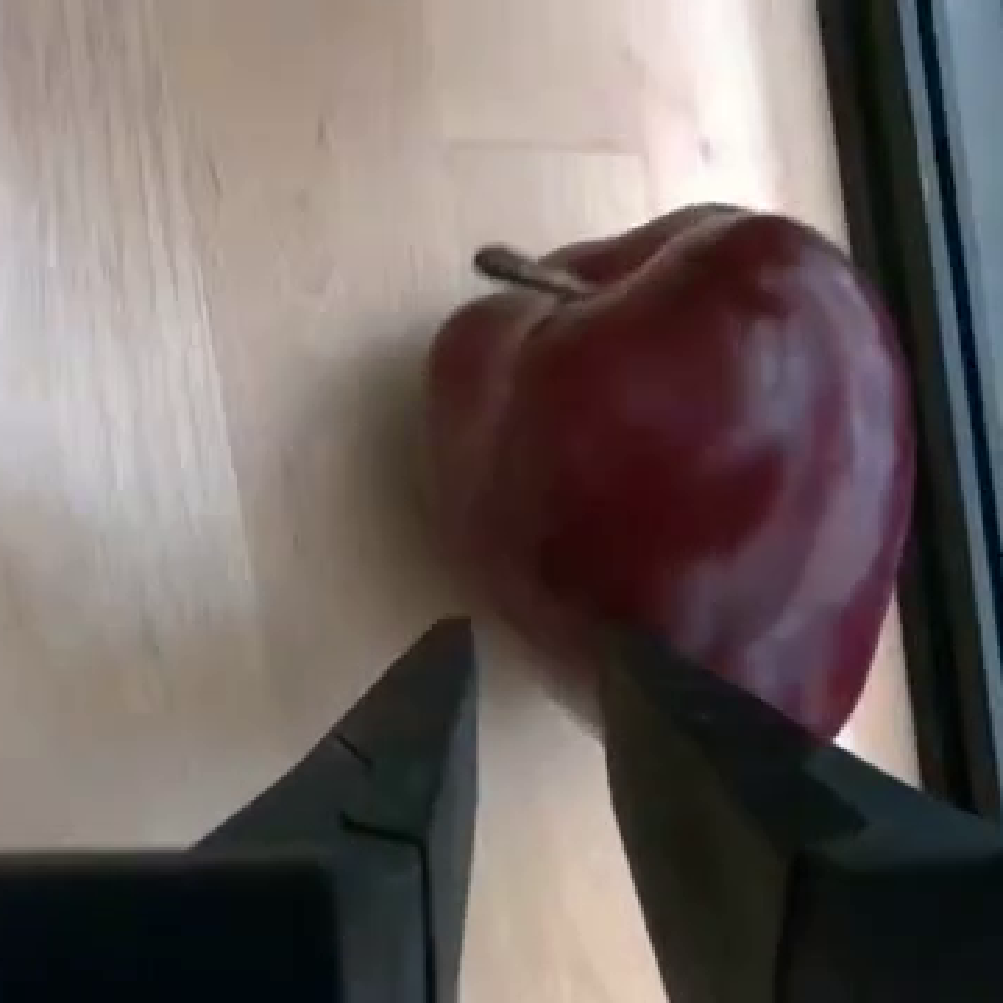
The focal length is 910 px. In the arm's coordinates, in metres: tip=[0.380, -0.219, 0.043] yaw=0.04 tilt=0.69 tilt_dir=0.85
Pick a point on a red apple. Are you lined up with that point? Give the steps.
Red apple: at (675, 422)
Spot straight below the gripper: (374, 644)
Offset right in the picture ≈ 0.014 m
Offset up in the picture ≈ 0.029 m
Picture right, in the arm's axes = (cos(yaw), sin(yaw)) = (cos(0.04), sin(0.04)) = (0.999, 0.040)
Picture up, in the arm's axes = (-sin(yaw), cos(yaw)) = (-0.040, 0.999)
Move = offset right × picture right + offset up × picture up = 0.014 × (0.999, 0.040) + 0.029 × (-0.040, 0.999) = (0.013, 0.030) m
Goal = tip + move = (0.380, -0.219) + (0.013, 0.030) = (0.393, -0.189) m
Length of the move = √(0.013² + 0.030²) = 0.033 m
Lined up (within 0.02 m)? 0.033 ≥ 0.02, so no
